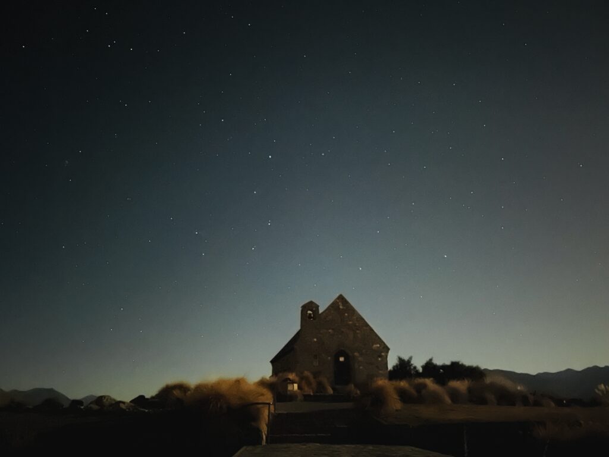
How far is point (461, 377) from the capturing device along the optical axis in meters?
29.6

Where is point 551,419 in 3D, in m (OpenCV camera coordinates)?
(6.48, 5.01, 11.08)

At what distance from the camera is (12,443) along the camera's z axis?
9539mm

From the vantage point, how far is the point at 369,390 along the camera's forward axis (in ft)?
49.2

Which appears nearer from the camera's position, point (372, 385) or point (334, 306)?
point (372, 385)

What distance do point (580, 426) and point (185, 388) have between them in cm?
1254

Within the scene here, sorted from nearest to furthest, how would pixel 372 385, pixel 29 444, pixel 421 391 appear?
pixel 29 444
pixel 372 385
pixel 421 391

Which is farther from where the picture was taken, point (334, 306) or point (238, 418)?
point (334, 306)

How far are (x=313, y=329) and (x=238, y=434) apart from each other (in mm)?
18421

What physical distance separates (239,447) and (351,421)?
176 inches

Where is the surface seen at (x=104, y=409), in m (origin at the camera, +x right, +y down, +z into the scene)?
(-6.52, 5.90, 13.78)

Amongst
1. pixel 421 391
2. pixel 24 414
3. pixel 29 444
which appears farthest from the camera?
pixel 421 391

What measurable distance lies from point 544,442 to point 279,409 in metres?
8.49

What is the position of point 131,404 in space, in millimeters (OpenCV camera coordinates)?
(-5852, 5953, 14234)

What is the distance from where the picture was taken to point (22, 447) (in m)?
9.59

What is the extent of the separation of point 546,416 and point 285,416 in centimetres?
769

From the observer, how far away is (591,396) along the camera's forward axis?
66.4 feet

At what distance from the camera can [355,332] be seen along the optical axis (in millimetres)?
28906

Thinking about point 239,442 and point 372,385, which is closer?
point 239,442

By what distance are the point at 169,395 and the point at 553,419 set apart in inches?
469

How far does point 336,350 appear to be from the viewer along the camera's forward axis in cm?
2805

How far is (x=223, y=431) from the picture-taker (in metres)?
10.3

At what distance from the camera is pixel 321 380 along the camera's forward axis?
80.2 ft
